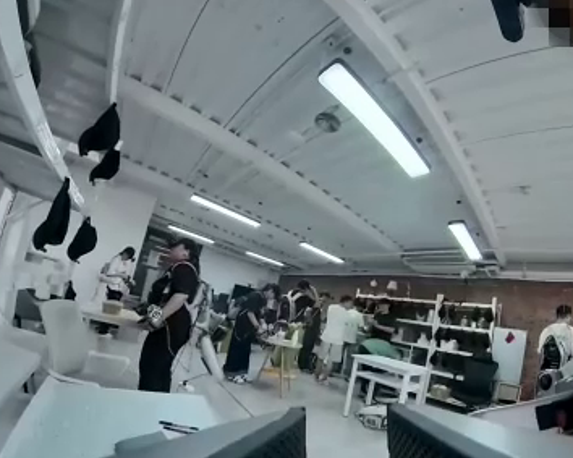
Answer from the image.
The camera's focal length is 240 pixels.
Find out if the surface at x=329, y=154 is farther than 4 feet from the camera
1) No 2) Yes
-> 2
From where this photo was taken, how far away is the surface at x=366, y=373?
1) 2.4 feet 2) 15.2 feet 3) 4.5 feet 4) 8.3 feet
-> 4
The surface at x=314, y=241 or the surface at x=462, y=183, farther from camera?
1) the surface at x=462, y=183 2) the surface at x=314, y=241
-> 2
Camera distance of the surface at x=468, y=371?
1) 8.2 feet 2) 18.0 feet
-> 1
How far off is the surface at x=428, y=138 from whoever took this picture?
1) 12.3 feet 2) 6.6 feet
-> 2
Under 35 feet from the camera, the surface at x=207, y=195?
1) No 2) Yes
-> 2
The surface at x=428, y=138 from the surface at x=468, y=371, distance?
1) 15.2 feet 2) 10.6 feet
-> 2
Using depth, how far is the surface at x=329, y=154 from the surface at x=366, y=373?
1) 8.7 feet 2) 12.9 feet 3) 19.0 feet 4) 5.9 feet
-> 1
